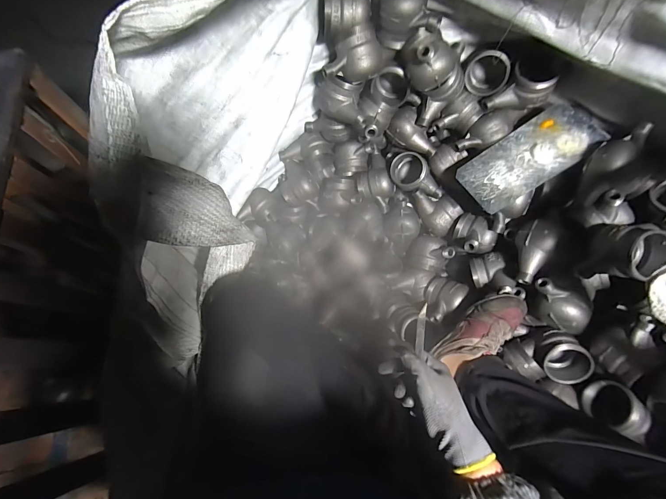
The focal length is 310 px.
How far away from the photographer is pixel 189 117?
0.52 meters

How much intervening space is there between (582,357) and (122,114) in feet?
2.61

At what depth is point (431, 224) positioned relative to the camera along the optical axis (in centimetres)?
71.5

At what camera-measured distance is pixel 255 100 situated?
1.816 feet

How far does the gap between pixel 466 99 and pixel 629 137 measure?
0.27 m

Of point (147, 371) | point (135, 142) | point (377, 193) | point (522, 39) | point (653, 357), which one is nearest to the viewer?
point (135, 142)

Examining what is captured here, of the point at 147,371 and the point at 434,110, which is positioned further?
the point at 434,110

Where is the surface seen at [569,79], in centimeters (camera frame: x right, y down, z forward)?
(44.7, -32.3, 59.4)

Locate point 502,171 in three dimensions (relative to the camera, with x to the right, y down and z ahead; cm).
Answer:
(32.5, -15.1, 60.4)

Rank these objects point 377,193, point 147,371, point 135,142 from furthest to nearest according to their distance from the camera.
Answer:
1. point 377,193
2. point 147,371
3. point 135,142

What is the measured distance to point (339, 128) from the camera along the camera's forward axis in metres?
0.69

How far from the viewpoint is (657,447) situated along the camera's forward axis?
466mm

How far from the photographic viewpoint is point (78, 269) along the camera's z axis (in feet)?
3.56

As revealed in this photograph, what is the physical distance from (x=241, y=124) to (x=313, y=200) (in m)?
0.28

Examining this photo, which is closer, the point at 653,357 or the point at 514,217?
the point at 653,357

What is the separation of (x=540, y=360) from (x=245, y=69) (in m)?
0.74

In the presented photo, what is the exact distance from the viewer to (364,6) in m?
0.51

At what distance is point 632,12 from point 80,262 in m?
1.48

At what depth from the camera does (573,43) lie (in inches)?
17.59

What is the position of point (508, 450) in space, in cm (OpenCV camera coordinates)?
(24.8, 28.4, 45.1)

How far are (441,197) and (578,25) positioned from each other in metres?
0.35

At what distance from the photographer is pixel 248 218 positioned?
777 millimetres

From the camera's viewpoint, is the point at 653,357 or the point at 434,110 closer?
the point at 653,357
